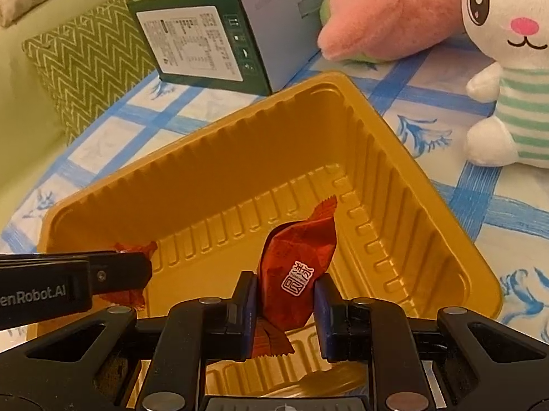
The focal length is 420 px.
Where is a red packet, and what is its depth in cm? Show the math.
Location: (300, 251)
Edge pixels: (264, 355), (310, 216)
Apparent size = √((310 - 264)² + (355 - 216)²) = 146 px
True size ≈ 5.1 cm
Depth = focal length · true size / apparent size = 420 · 5.1 / 146 = 14.7 cm
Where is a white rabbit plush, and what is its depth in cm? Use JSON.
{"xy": [543, 11], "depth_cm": 20.1}
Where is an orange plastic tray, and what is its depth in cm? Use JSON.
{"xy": [207, 196], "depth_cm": 32.8}
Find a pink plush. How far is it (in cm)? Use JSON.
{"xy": [392, 3], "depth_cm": 34.3}
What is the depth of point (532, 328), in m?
0.201
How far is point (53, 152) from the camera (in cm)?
123.2
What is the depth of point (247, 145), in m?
0.313
